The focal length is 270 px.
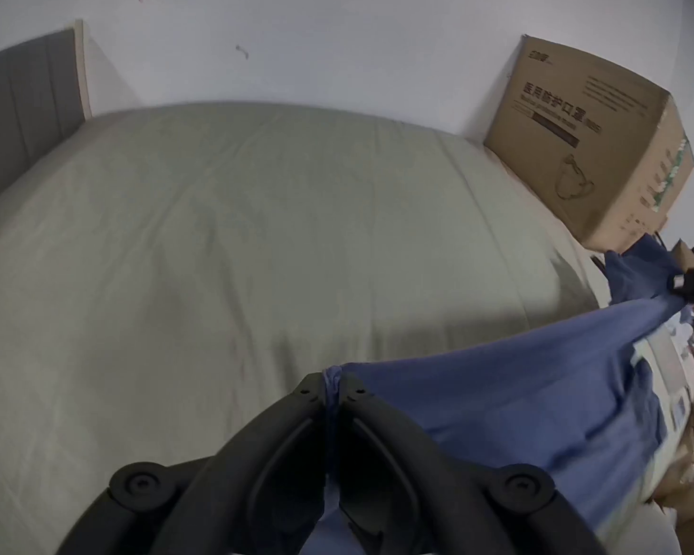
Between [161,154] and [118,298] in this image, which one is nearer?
[118,298]

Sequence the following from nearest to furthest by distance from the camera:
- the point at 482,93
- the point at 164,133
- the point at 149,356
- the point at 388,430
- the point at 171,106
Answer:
the point at 388,430
the point at 149,356
the point at 164,133
the point at 171,106
the point at 482,93

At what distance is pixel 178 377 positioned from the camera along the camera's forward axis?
0.183 meters

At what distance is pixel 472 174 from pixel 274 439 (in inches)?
27.60

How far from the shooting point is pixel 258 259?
0.927 ft

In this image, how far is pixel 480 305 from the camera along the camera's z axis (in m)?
0.310

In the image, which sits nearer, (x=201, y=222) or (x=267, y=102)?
(x=201, y=222)

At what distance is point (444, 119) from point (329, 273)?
2.853ft

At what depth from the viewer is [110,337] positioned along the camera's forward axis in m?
0.182

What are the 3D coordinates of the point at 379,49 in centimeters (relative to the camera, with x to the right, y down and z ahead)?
(11.1, -69.2, 62.3)

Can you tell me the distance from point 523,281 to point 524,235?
0.158m

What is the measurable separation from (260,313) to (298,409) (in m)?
0.173

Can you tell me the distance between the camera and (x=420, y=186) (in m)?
0.479

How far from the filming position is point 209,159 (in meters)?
0.406

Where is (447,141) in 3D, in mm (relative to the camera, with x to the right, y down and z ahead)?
(328, -431, 759)

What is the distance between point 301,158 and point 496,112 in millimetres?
864

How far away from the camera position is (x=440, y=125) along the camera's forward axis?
848mm

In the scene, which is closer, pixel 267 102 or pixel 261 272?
pixel 261 272

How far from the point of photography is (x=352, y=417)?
7.9 cm

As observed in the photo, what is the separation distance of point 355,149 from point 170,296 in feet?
1.529

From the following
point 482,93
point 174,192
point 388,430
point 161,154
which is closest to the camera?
point 388,430

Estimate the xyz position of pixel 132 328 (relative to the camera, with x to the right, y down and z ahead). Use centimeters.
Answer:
(-19.6, 5.1, 19.5)

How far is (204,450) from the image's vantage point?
154 mm
